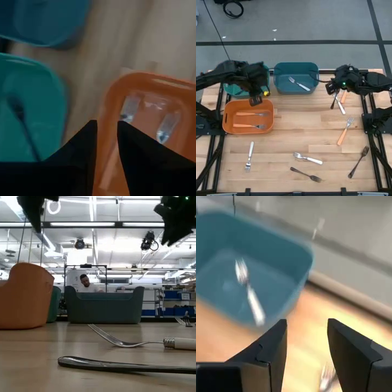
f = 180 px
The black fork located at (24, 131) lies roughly 32.7 cm from the fingertips.
